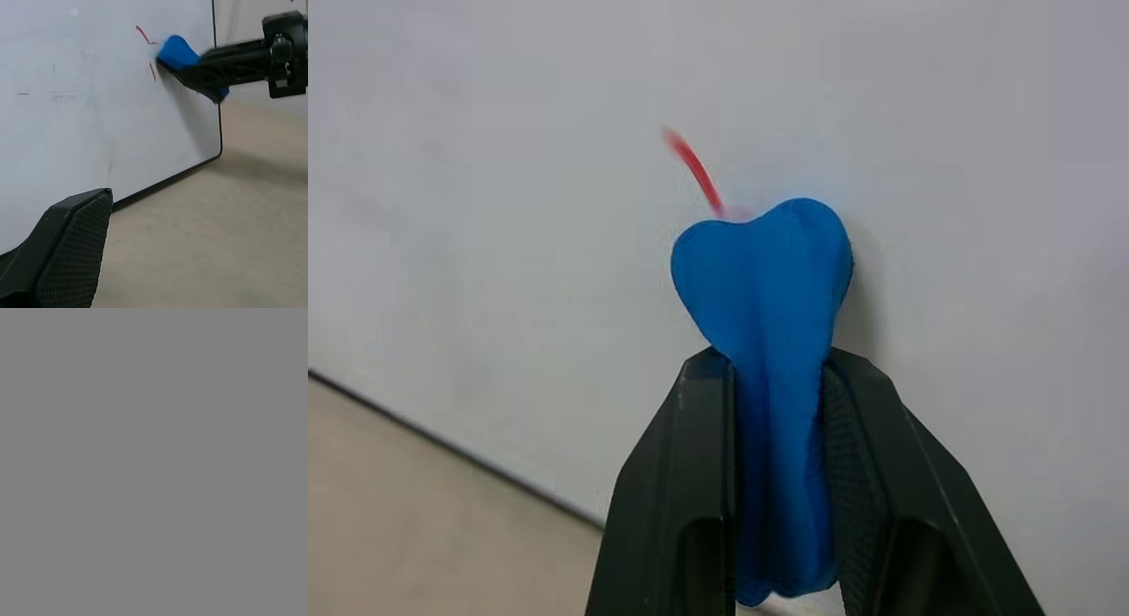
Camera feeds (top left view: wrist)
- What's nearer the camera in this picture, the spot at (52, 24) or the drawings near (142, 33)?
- The spot at (52, 24) is closer.
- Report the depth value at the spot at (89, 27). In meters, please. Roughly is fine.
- Roughly 0.22 meters.
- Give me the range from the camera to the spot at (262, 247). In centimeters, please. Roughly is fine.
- 23 centimeters from the camera.
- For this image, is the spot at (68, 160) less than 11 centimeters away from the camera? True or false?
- false
